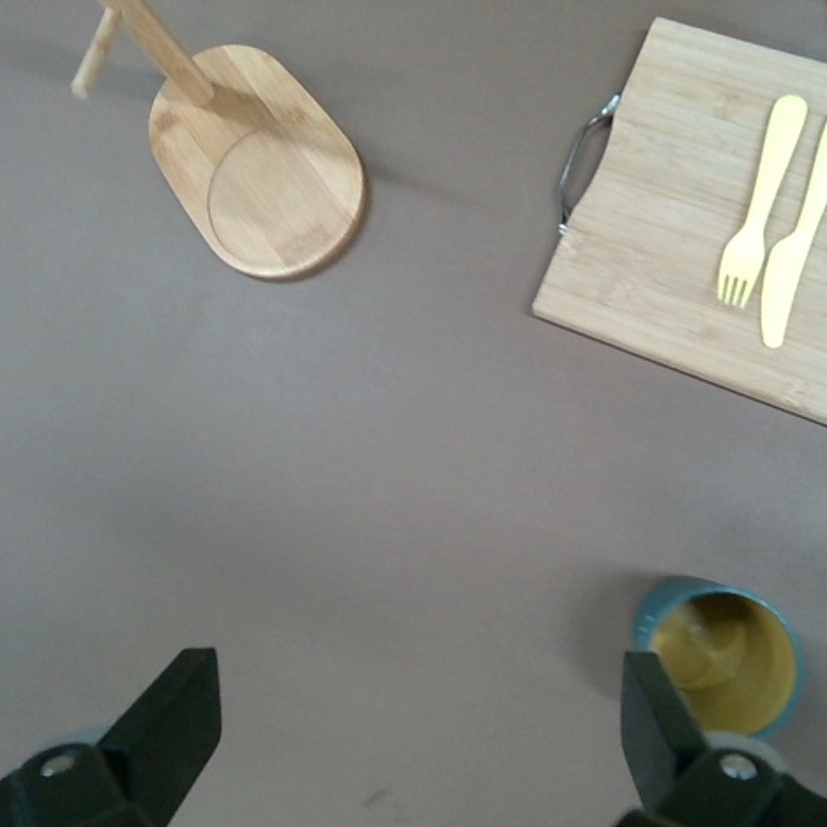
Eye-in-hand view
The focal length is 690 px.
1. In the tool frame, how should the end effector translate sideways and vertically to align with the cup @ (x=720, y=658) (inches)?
6.8 in to the right; 4.1 in down.
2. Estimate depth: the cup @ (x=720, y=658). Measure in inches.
17.0 in.
